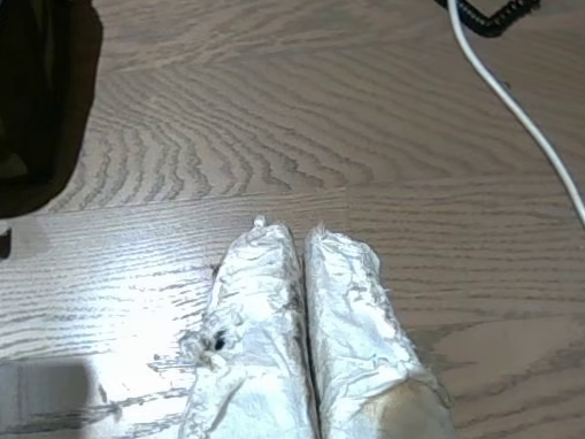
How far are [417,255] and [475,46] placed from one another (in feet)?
0.659

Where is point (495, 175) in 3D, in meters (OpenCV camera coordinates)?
(0.176, -0.037, 0.668)

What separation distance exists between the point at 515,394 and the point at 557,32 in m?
0.327

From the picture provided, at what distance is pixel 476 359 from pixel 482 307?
4.4cm

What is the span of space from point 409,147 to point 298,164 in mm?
99

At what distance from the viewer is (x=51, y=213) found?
0.656m

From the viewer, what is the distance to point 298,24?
27.82 inches

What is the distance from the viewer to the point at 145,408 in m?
0.611

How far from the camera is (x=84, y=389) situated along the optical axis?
2.018 feet

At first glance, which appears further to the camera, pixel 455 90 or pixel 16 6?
pixel 455 90

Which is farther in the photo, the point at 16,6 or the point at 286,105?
the point at 286,105

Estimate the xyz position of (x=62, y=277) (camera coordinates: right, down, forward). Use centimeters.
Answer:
(-20.2, 5.1, 64.0)

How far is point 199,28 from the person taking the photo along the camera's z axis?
0.706 m

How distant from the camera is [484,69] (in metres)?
0.693

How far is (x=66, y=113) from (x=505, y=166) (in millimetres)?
396

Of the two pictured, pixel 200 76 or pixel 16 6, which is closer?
pixel 16 6

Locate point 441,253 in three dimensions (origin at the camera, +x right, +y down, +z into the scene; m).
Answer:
(0.128, 0.031, 0.649)

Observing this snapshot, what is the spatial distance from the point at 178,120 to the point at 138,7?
4.76 inches

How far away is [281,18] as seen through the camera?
70.8 centimetres

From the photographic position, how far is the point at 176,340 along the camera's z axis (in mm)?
627

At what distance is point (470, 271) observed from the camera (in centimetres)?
64.5
